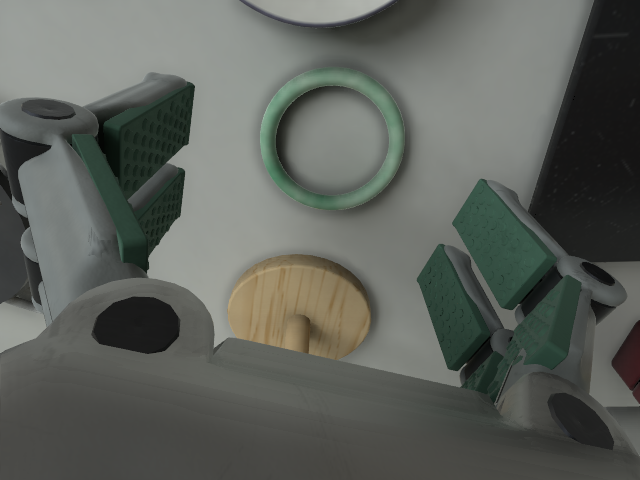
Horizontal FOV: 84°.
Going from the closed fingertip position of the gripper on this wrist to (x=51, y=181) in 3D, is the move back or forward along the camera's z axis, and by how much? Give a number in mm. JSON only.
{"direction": "back", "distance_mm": 69}

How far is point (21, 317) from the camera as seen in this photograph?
269 mm

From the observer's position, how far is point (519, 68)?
0.543 ft

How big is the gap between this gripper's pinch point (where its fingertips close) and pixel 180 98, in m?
0.06

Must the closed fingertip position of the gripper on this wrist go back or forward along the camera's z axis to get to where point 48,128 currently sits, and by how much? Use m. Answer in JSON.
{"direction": "back", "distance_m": 0.065}

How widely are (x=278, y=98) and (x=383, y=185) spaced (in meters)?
0.07

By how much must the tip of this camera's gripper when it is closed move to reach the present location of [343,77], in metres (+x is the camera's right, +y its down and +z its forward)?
(0.009, -0.060, 0.032)

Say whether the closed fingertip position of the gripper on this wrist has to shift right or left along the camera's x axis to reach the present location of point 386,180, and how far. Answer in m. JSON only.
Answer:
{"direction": "right", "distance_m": 0.034}

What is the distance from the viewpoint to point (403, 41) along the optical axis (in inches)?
6.32

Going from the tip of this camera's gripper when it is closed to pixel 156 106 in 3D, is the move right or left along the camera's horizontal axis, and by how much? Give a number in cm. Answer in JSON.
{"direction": "left", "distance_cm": 4.2}

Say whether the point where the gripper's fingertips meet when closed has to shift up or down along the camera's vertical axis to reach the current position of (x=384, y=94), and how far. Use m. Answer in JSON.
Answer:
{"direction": "up", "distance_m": 0.054}

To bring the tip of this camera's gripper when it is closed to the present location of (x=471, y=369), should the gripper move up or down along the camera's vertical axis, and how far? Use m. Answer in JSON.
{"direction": "down", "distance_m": 0.053}

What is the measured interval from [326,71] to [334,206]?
68 millimetres

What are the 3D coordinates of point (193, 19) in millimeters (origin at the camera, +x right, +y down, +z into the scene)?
(-56, -98, 158)

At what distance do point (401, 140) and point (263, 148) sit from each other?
0.226 feet

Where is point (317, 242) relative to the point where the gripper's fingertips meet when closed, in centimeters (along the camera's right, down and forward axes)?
(-0.3, 1.5, 9.5)

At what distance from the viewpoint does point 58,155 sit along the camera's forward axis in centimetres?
6.2

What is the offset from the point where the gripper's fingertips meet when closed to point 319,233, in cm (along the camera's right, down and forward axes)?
(-0.2, 0.9, 9.1)

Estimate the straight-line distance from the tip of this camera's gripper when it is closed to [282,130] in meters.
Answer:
0.07

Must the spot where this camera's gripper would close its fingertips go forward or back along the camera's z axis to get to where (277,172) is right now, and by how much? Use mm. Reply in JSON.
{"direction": "forward", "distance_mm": 59}
